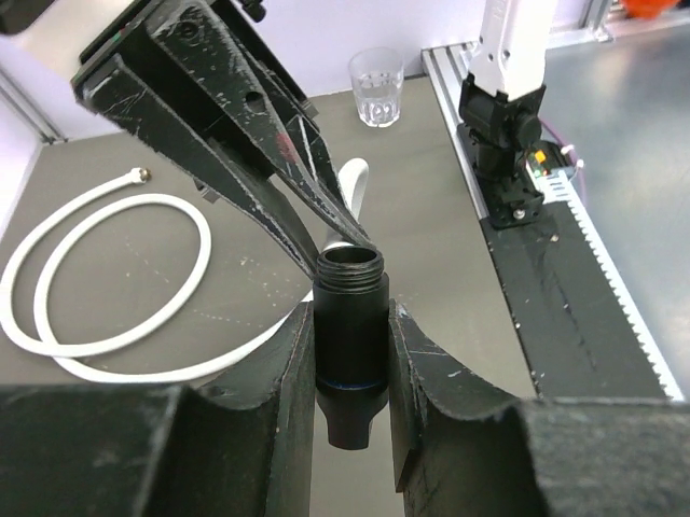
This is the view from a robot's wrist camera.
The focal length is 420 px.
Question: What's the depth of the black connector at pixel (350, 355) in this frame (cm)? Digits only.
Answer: 12.5

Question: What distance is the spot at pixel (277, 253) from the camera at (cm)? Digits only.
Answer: 55.6

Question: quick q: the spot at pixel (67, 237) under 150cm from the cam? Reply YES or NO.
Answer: YES

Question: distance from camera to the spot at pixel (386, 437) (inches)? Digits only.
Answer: 16.4

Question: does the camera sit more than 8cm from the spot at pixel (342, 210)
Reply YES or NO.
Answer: YES

